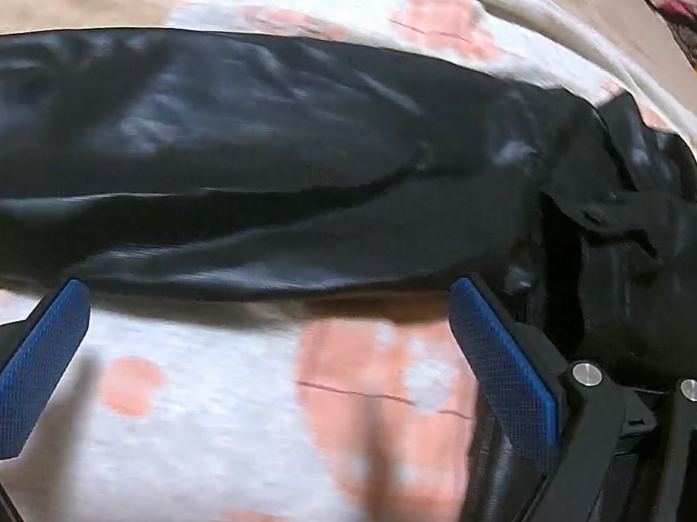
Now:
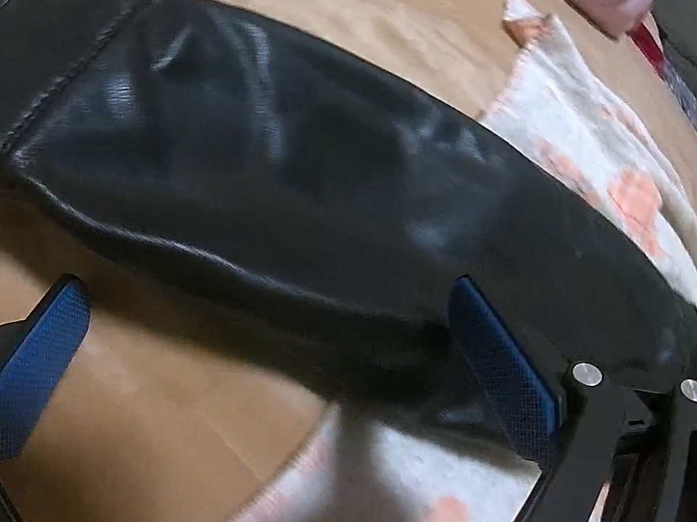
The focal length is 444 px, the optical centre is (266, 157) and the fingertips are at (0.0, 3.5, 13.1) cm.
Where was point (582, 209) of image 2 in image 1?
[305, 48]
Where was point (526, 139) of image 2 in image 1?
[222, 15]
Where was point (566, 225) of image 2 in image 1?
[272, 71]
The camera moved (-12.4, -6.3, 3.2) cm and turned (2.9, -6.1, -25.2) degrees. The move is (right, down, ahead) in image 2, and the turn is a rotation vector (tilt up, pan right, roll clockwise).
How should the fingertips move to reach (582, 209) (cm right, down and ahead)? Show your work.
In image 1: (305, 48)
Lens distortion: too large to triangulate
Depth by eye ≈ 20.7 cm
Right of the camera ≈ 18.2 cm
Down from the camera ≈ 3.0 cm
From the fingertips = (right, down, depth) - fingertips = (18.2, 3.0, 20.7) - (0.0, 3.5, 13.1) = (18.2, -0.5, 7.6) cm
Would closing now pinch that exact spot? no
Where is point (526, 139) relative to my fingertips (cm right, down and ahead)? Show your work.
In image 1: (222, 15)
Lens distortion: too large to triangulate
Depth by eye ≈ 24.5 cm
Right of the camera ≈ 16.4 cm
Down from the camera ≈ -1.1 cm
From the fingertips = (right, down, depth) - fingertips = (16.4, -1.1, 24.5) - (0.0, 3.5, 13.1) = (16.4, -4.6, 11.4) cm
Would closing now pinch that exact spot? no
